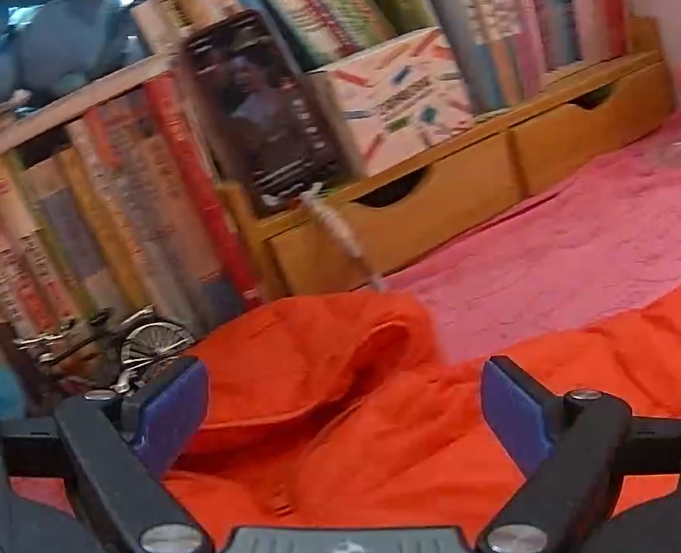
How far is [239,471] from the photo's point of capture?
30.3cm

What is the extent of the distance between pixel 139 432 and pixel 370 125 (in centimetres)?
39.4

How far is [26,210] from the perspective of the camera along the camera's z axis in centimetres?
41.6

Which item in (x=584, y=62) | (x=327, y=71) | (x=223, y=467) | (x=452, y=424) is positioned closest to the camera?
(x=452, y=424)

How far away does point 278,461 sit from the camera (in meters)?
0.302

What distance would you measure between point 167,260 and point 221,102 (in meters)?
0.138

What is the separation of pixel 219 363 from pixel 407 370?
145 millimetres

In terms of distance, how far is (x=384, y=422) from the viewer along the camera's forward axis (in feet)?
0.922

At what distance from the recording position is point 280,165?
1.553 ft

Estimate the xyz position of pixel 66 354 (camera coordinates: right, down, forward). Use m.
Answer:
(-0.218, 0.065, 0.432)

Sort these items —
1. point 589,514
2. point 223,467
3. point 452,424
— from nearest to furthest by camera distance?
point 589,514
point 452,424
point 223,467

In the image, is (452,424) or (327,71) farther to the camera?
(327,71)

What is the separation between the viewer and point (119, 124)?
429mm

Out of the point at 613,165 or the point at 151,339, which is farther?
the point at 613,165

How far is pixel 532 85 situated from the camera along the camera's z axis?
534 millimetres

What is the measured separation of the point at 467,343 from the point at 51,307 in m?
0.323

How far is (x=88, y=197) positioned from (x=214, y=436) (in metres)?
0.245

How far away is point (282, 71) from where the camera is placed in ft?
1.542

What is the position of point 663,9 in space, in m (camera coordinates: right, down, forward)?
(0.356, -0.286, 0.527)

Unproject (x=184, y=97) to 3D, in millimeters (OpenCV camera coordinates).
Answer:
(-128, -144, 450)

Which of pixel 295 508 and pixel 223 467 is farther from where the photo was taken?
pixel 223 467

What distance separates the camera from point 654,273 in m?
0.368
